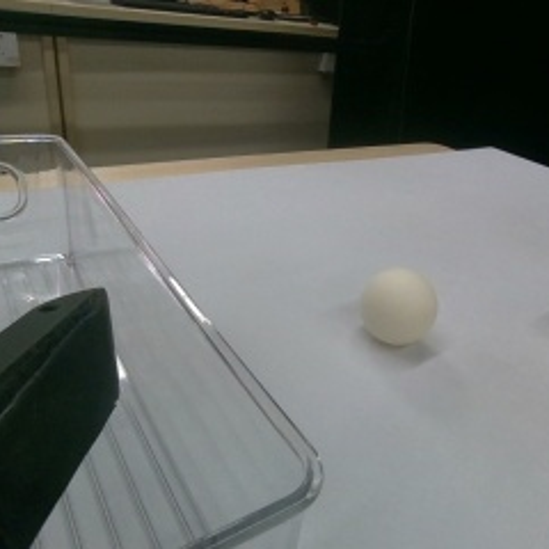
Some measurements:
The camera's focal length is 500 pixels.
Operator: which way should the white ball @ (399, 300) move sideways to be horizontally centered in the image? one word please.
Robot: left
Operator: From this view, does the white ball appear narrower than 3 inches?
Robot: yep
